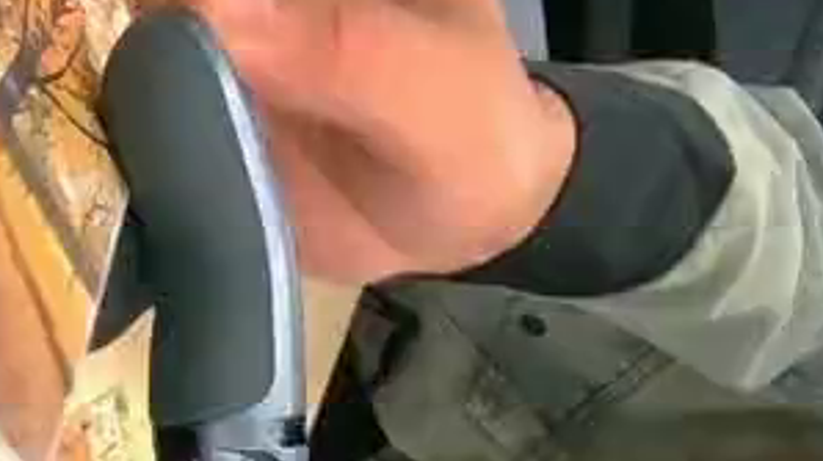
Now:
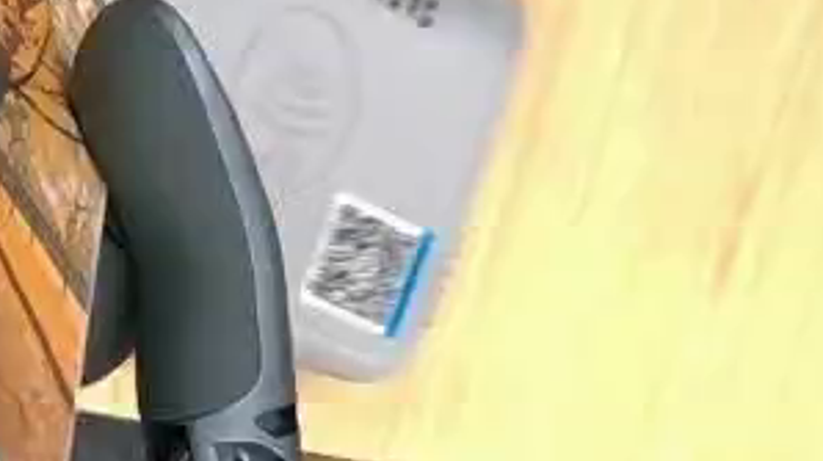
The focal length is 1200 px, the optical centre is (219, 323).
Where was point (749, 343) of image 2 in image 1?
out of view
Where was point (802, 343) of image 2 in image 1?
out of view
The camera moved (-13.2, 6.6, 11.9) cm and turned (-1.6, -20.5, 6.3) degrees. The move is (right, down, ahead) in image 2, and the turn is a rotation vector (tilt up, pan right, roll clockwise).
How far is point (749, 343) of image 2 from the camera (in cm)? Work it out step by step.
In image 1: out of view, so can't triangulate
Depth by eye ≈ 33.8 cm
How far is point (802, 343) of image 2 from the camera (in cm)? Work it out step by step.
In image 1: out of view, so can't triangulate
Depth by eye ≈ 35.1 cm
